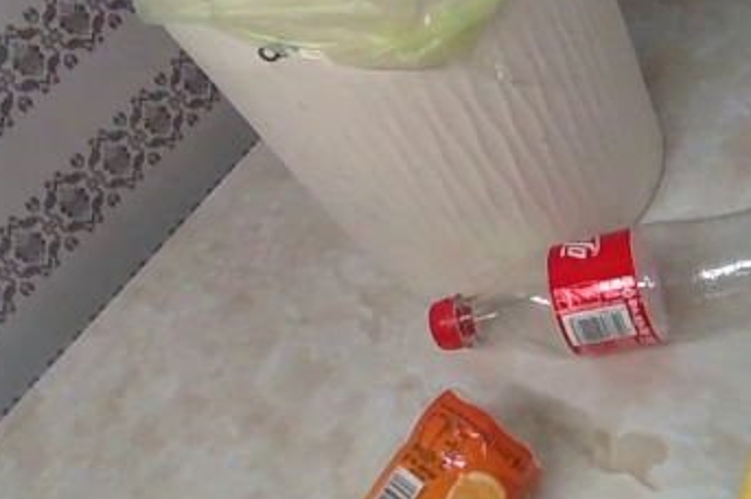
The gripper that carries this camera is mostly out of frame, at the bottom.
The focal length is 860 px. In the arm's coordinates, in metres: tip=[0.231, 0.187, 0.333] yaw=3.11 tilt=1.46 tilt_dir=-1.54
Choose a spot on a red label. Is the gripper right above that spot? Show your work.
Red label: at (598, 305)
Going straight down, the gripper lands: below the image
Error right in the image: about 0.012 m
Error up in the image: about 0.268 m
Image right, in the arm's axes = (cos(yaw), sin(yaw)) = (cos(3.11), sin(3.11)) = (-1.000, 0.032)
Image up, in the arm's axes = (-sin(yaw), cos(yaw)) = (-0.032, -1.000)
Move = error right * image right + error up * image up = 0.012 * (-1.000, 0.032) + 0.268 * (-0.032, -1.000) = (-0.021, -0.268) m
New position = tip + move = (0.231, 0.187) + (-0.021, -0.268) = (0.210, -0.081) m
Distance to move = sqrt((-0.021)^2 + (-0.268)^2) = 0.269 m
Lined up (within 0.02 m)? 0.269 >= 0.02, so no
